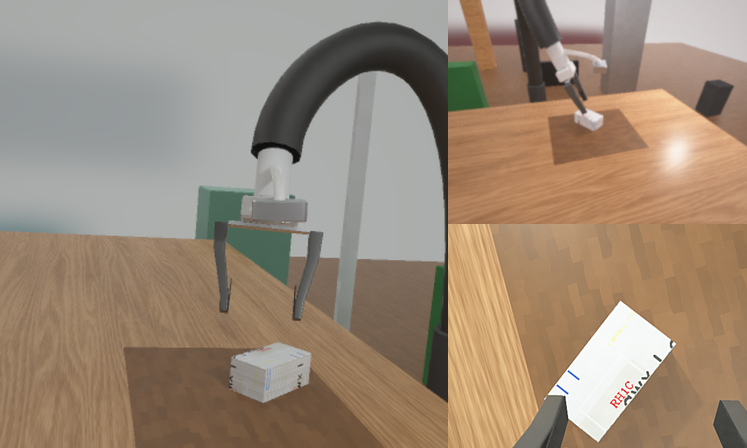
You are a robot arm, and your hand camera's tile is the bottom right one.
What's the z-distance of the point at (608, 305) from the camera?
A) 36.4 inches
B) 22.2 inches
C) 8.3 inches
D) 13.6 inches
C
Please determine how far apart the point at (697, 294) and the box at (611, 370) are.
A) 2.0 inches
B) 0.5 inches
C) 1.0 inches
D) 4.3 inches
D
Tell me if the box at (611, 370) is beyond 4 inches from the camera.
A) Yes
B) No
A
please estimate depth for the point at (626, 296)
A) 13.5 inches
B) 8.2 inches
B
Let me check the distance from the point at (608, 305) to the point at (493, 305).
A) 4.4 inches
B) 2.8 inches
A
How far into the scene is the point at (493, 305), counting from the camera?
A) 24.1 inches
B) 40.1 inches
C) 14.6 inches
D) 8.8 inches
D
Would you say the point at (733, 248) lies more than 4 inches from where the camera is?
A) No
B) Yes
B
